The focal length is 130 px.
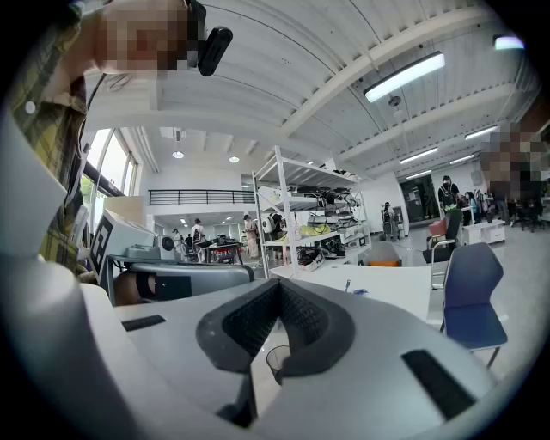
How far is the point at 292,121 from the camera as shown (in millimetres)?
1803

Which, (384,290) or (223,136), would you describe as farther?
(223,136)

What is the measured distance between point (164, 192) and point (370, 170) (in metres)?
9.228

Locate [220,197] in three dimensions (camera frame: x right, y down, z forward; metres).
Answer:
(-3.314, -0.961, 6.900)

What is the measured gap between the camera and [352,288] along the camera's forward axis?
615mm

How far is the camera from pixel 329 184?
2293 mm

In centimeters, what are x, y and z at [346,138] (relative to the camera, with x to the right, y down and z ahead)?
(150.6, -168.9, 247.3)

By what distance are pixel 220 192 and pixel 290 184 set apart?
19.769 feet

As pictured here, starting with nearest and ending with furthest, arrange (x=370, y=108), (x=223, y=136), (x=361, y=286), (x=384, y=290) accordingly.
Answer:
1. (x=384, y=290)
2. (x=361, y=286)
3. (x=370, y=108)
4. (x=223, y=136)

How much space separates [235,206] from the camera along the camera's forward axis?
24.018 feet

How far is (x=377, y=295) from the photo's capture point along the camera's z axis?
473 mm

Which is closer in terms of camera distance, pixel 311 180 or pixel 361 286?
pixel 361 286

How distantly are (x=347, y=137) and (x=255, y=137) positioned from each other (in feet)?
6.574

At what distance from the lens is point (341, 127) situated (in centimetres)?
211.1

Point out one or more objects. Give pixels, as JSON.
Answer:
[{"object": "bin", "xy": [280, 361]}]

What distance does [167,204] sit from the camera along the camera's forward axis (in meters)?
5.261

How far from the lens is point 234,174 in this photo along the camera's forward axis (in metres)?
7.474

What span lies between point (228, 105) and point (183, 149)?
18.657 feet
